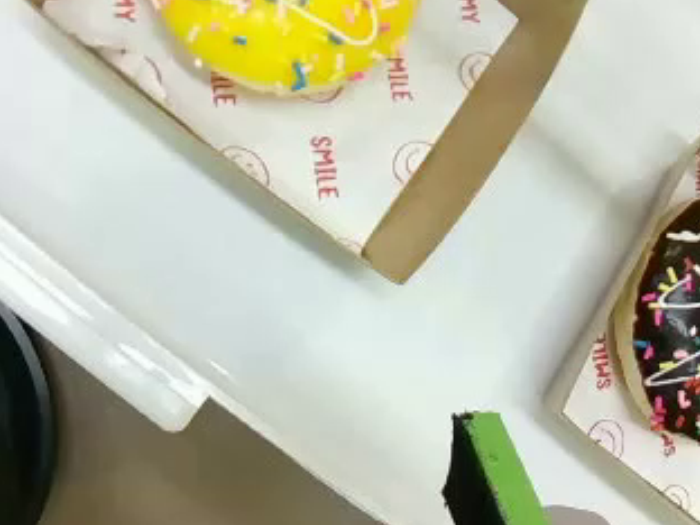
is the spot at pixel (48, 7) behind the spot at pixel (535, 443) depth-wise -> No.
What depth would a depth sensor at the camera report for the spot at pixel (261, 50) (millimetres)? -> ~226 mm.
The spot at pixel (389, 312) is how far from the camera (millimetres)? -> ~266 mm.
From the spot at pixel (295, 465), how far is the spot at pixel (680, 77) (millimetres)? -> ~216 mm.
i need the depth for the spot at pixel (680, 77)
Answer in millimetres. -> ~313 mm.
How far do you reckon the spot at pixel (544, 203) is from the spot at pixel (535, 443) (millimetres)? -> ~85 mm.
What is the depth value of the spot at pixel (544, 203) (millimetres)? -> ~288 mm.
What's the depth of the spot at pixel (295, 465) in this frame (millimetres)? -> ~259 mm.
